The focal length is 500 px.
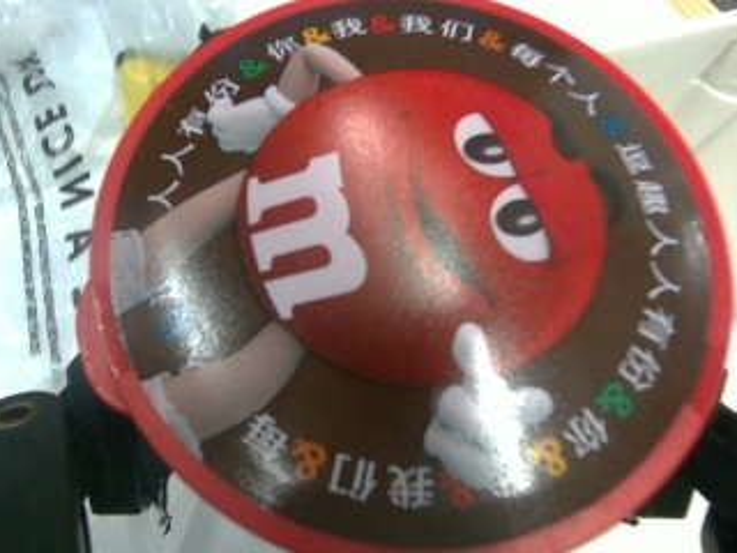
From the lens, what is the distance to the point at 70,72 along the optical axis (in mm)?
227

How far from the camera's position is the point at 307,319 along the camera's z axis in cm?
6.7

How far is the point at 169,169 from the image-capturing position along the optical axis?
75mm

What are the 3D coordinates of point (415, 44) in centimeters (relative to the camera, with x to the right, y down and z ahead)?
(0.8, -3.8, 8.4)

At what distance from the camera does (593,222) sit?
0.244 feet

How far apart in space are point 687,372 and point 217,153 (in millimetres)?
72

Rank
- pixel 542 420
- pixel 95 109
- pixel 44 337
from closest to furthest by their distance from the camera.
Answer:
pixel 542 420
pixel 44 337
pixel 95 109

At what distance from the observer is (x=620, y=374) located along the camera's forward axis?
67 mm

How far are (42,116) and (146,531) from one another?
17.5cm

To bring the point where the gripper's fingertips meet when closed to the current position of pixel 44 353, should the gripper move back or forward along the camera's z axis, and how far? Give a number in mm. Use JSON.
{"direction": "forward", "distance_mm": 62}

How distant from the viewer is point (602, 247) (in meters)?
0.073

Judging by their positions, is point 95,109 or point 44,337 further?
point 95,109

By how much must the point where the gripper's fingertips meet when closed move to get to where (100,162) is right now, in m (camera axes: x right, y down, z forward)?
(-0.116, -0.057, 0.097)

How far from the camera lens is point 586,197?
0.076m

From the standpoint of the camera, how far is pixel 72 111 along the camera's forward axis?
0.688 ft

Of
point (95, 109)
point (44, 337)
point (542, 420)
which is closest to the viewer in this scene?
point (542, 420)

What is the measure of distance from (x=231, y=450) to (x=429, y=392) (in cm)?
2.6

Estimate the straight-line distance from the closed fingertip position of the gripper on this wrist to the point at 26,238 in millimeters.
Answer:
161

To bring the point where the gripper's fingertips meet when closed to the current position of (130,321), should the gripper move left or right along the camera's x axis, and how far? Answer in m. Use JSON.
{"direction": "left", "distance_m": 0.031}

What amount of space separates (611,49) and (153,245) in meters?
0.157

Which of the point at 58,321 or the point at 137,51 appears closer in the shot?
the point at 58,321

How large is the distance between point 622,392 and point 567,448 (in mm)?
10

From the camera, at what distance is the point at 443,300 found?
6.8 centimetres

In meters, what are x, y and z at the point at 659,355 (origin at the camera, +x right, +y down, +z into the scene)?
(0.037, 0.010, 0.068)

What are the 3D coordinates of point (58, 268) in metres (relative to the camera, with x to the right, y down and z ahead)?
(-0.124, -0.003, 0.189)

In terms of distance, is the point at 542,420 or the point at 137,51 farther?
the point at 137,51

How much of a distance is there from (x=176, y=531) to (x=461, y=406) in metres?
0.135
